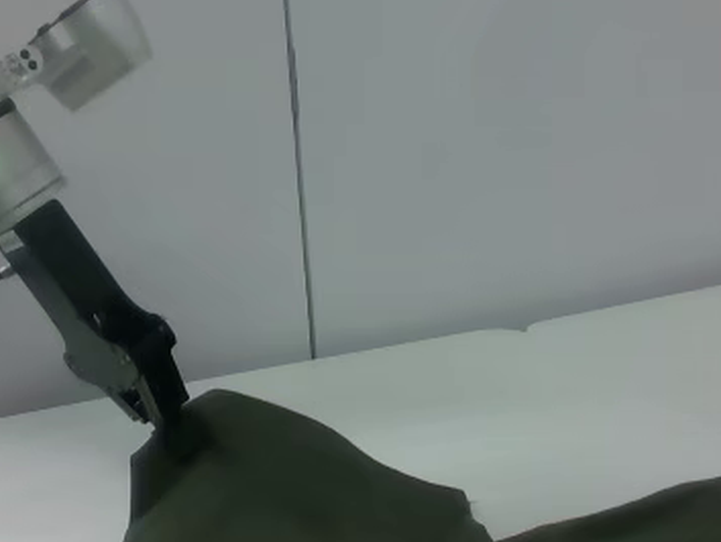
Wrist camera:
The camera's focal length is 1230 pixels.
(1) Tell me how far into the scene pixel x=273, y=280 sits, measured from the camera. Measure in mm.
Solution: 925 millimeters
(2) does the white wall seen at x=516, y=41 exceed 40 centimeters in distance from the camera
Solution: yes
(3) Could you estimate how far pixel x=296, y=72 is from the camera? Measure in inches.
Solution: 35.2 inches
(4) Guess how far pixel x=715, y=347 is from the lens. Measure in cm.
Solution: 90.0 centimeters
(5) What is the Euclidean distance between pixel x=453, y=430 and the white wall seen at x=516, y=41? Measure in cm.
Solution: 33.5 centimeters
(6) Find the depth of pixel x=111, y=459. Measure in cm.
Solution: 76.5 centimeters
